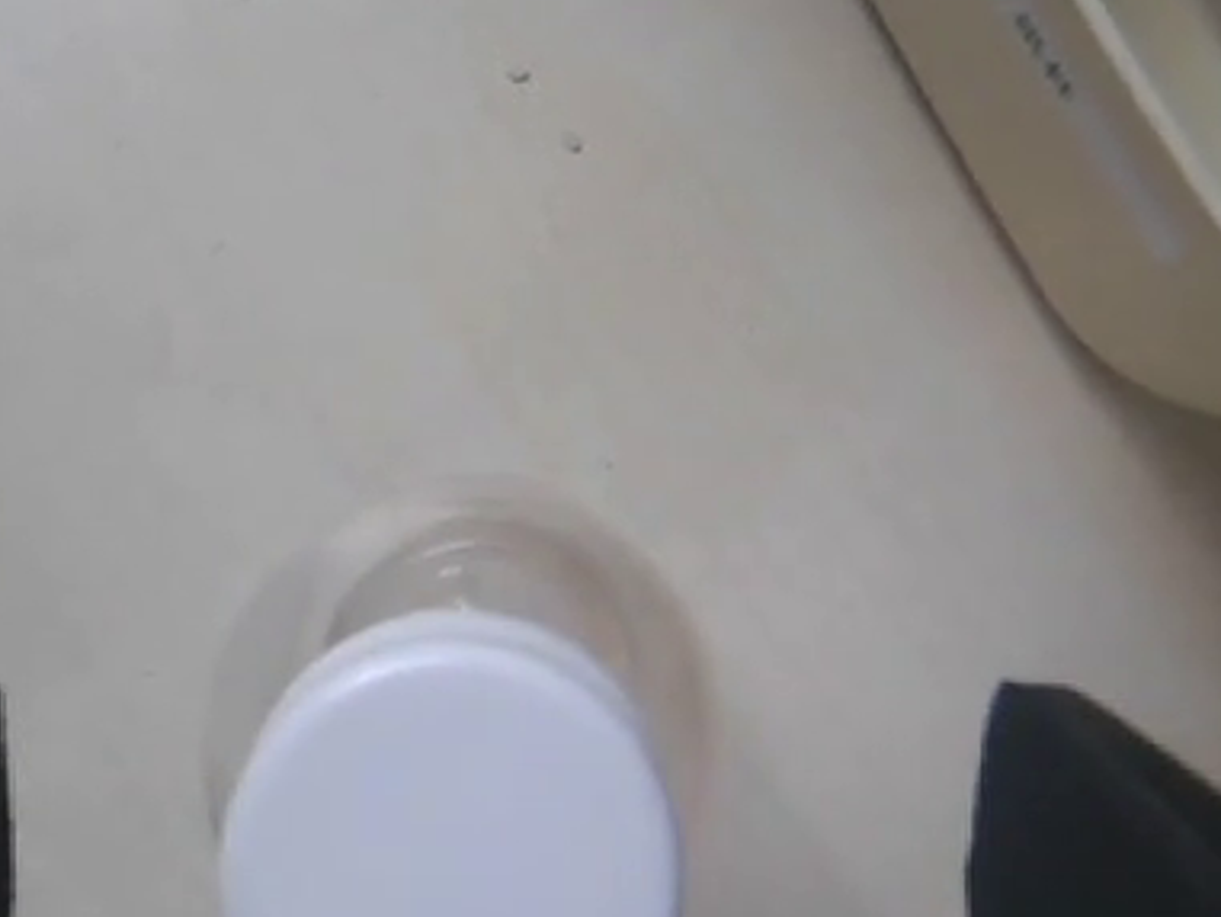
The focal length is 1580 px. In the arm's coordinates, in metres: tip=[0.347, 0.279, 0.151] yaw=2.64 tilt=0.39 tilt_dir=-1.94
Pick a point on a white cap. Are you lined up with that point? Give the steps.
White cap: pixel (447, 860)
Going straight down, the gripper lands at: (505, 761)
Offset right in the image ~ -0.005 m
Offset up in the image ~ -0.008 m
Image right, in the arm's axes = (cos(yaw), sin(yaw)) = (cos(2.64), sin(2.64)) = (-0.877, 0.481)
Image up, in the arm's axes = (-sin(yaw), cos(yaw)) = (-0.481, -0.877)
Move = offset right * image right + offset up * image up = -0.005 * (-0.877, 0.481) + (-0.008) * (-0.481, -0.877) = (0.008, 0.005) m
New position = tip + move = (0.347, 0.279) + (0.008, 0.005) = (0.355, 0.284) m
Length of the move = sqrt(0.008**2 + 0.005**2) = 0.009 m
Lined up (within 0.02 m)? 0.009 < 0.02, so yes
